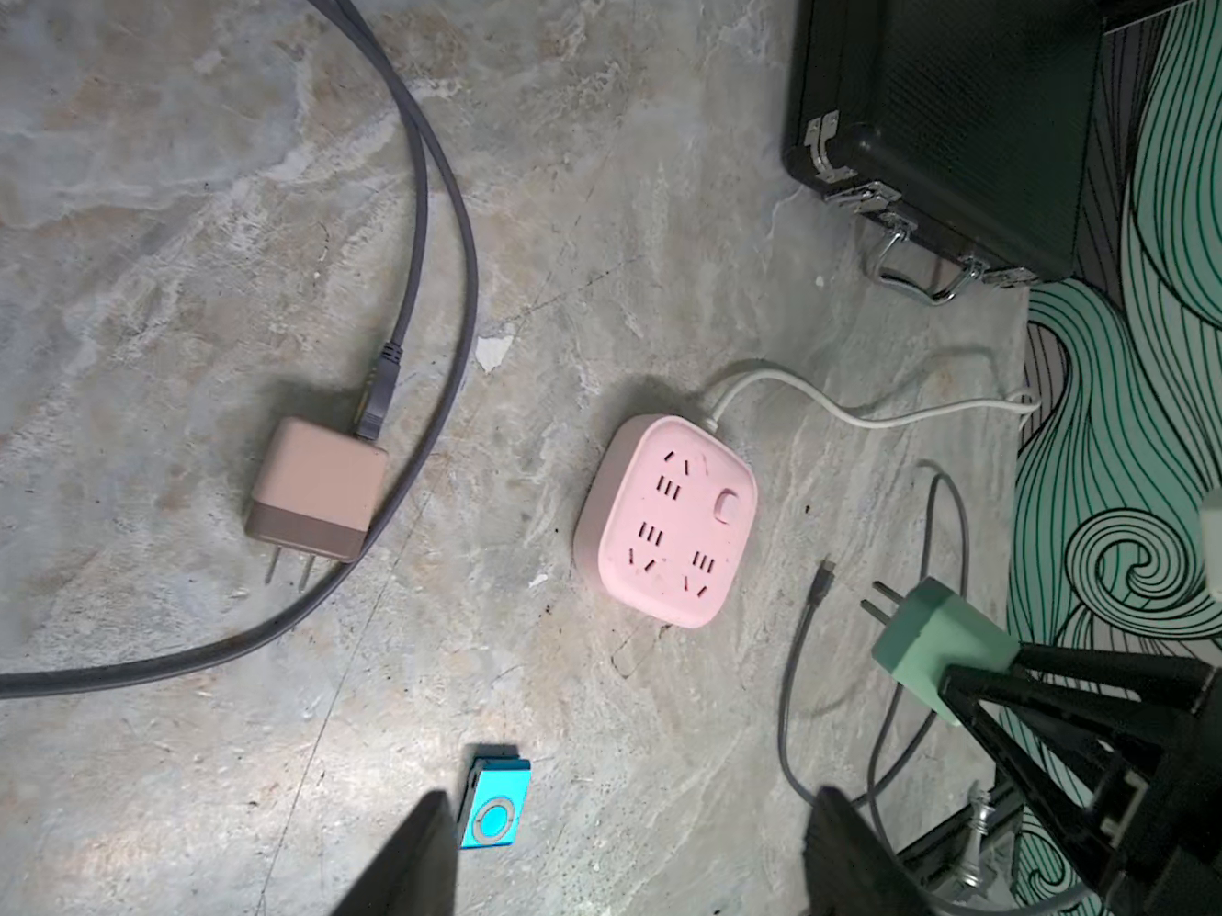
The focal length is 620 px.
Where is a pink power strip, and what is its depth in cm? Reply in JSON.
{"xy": [664, 526], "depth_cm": 32.9}
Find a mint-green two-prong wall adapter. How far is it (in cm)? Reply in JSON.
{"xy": [940, 634], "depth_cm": 26.5}
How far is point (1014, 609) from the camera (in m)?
0.688
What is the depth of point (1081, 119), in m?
0.494
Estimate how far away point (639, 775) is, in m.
0.373
